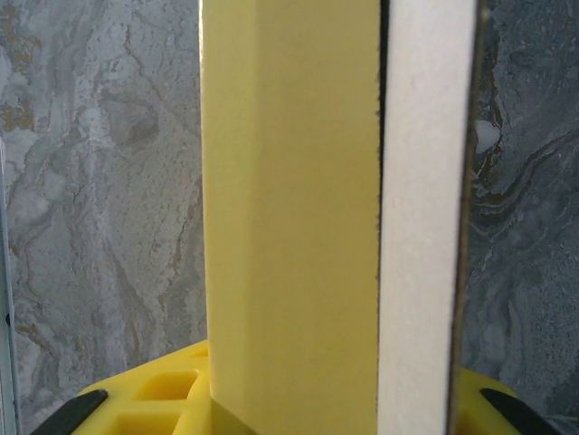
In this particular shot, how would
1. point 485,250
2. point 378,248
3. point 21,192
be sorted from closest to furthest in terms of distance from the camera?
point 378,248
point 21,192
point 485,250

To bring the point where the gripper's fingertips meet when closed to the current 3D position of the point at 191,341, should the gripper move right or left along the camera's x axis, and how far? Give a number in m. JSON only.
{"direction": "left", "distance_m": 0.059}

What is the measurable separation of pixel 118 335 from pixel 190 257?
0.199 ft

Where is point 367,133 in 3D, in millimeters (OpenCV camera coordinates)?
(11, -12, 50)

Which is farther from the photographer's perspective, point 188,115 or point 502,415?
point 188,115

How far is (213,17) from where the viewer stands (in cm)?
5.3

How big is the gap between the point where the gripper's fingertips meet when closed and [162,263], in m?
0.136

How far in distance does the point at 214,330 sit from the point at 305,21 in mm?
49

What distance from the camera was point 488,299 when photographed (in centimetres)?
22.6

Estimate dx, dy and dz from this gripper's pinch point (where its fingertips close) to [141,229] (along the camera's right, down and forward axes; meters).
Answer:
(-0.088, -0.029, 0.111)

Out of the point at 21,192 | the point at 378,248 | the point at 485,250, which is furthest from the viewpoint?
the point at 485,250

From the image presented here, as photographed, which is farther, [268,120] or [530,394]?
[530,394]

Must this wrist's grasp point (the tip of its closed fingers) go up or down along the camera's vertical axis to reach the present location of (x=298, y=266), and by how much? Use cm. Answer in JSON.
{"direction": "up", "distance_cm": 2.8}

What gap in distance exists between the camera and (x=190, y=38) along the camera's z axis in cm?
20.8

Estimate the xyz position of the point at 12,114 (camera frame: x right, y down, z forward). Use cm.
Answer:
(-15.7, -5.8, 19.7)

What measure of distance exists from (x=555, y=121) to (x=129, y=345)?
30.4 centimetres

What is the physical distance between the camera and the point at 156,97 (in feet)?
0.676

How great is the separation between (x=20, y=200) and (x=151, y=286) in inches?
3.45

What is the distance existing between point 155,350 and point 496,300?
21.4 cm

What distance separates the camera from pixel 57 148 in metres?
0.200

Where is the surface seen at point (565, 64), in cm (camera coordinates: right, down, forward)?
(18.3, -10.2, 23.3)

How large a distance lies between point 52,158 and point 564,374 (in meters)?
0.347

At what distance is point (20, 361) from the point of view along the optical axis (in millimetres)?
197

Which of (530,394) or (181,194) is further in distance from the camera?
(530,394)

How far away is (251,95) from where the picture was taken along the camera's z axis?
0.052m

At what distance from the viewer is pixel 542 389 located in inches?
9.02

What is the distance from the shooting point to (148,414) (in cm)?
5.8
